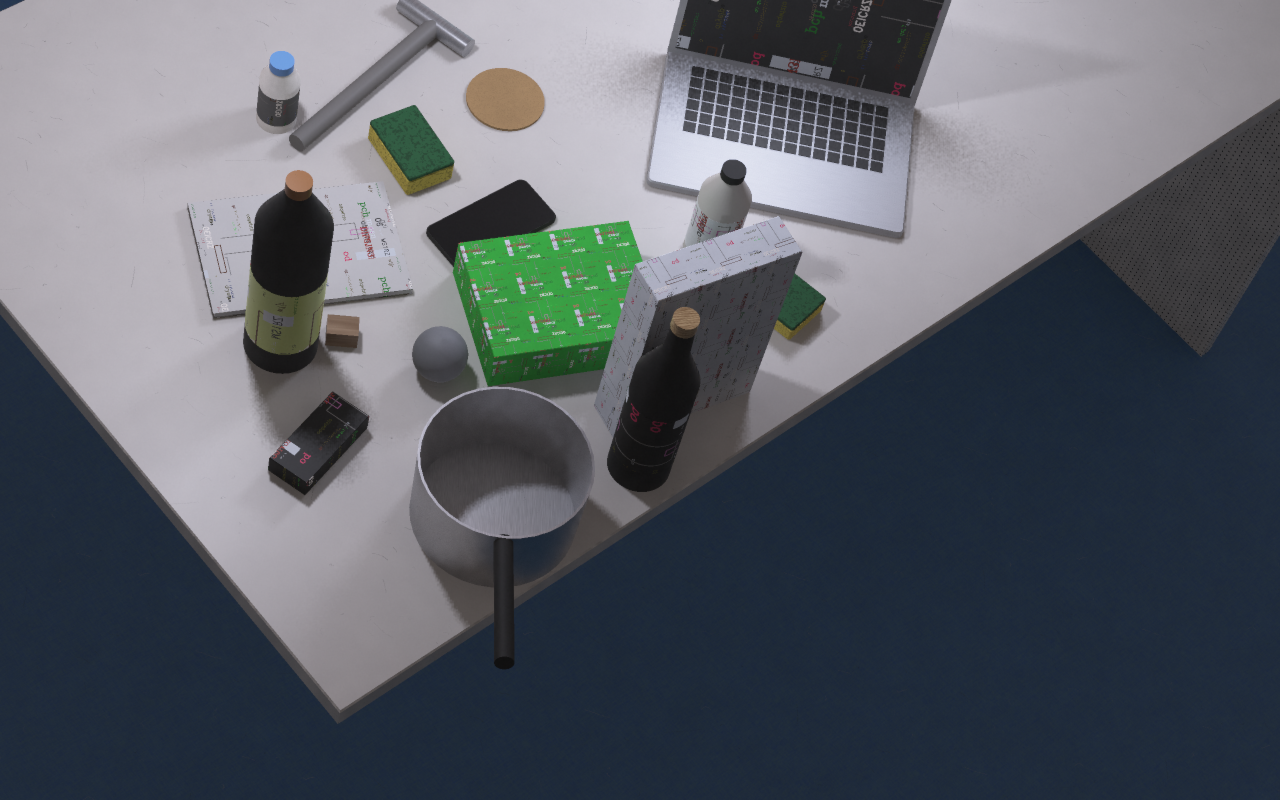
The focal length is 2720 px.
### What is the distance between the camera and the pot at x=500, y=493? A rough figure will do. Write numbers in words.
three hundred fifteen centimetres

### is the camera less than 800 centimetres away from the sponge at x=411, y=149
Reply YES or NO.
YES

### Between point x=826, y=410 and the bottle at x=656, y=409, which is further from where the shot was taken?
point x=826, y=410

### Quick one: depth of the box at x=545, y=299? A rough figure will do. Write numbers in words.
three hundred twenty-four centimetres

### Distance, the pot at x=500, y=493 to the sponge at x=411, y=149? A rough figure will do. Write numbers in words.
forty-nine centimetres

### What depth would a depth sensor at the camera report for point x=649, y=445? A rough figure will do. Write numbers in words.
three hundred ten centimetres

